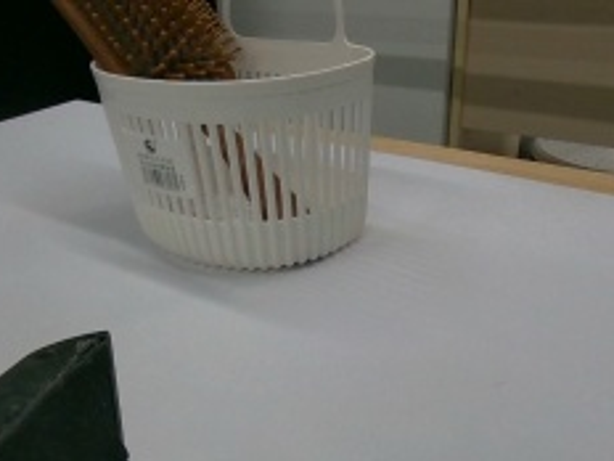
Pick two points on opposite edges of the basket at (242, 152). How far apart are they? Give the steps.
Physical size: about 13.6 cm
Edge pixels: (129, 182), (369, 119)
Apparent size = sqrt((369 - 129)^2 + (182 - 119)^2) = 248 px
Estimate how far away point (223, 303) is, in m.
0.292
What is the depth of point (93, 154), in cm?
49.9
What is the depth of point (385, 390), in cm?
23.3
